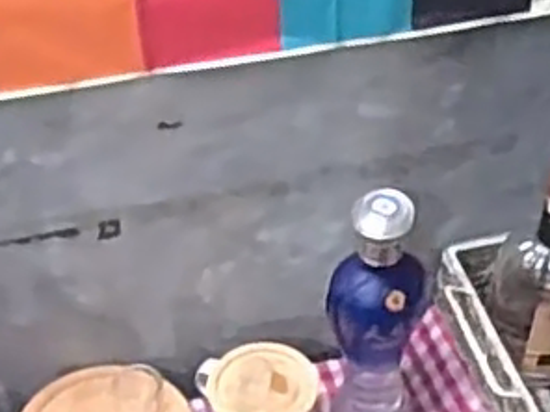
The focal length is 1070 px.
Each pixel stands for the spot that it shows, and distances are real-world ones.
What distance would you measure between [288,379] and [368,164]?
0.678ft

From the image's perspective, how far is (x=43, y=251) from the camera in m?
0.90

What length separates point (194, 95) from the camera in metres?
0.84

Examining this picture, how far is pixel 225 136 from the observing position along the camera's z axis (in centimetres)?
86.8

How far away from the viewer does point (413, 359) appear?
1.05m

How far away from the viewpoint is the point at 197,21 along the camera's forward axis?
80.3 centimetres

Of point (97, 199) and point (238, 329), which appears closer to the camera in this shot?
point (97, 199)

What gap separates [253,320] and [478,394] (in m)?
0.22

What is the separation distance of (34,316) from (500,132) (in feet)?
1.45

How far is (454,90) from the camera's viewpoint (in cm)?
89.6

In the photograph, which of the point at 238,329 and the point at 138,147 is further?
the point at 238,329

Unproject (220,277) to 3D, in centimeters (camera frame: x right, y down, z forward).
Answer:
(-4.9, 6.4, 97.0)

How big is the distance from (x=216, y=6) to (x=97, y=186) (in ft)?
0.59

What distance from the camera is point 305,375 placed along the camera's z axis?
0.96 m

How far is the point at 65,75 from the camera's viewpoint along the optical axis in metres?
0.80

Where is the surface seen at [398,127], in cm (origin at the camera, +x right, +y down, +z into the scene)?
(10.5, -6.7, 91.4)

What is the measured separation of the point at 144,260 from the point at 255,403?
0.17 meters

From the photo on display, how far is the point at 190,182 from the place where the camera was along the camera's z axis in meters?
0.89

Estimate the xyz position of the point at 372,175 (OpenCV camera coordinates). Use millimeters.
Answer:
(86, -27, 945)

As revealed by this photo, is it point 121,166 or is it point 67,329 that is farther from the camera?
point 67,329

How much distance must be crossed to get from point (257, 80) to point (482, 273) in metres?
0.31
